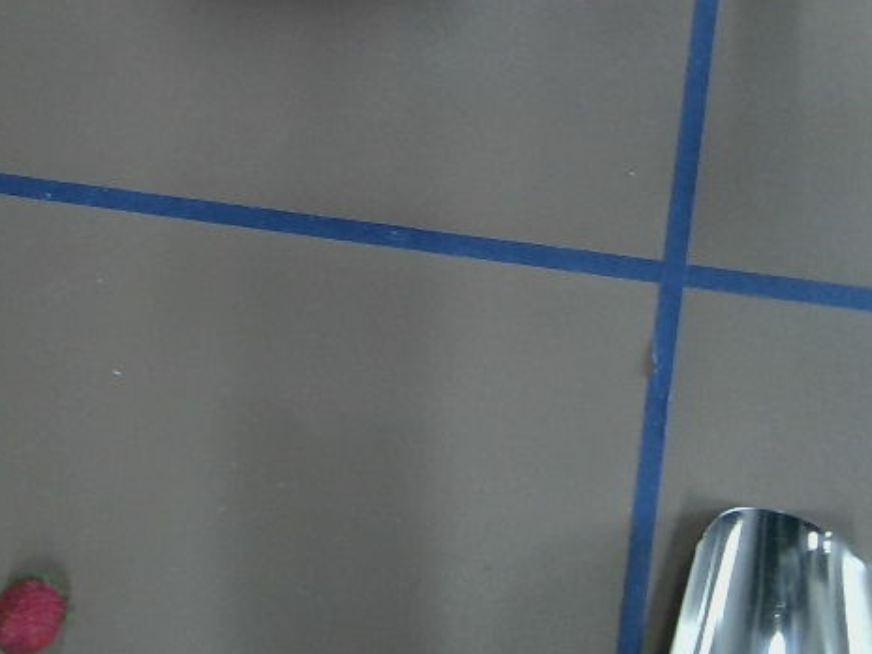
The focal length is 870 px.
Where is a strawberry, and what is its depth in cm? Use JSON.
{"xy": [27, 619], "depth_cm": 37.0}
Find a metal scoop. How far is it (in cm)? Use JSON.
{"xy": [778, 611], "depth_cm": 34.7}
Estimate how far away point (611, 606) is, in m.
0.37
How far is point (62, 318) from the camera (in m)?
0.41
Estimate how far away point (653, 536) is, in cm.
37.1
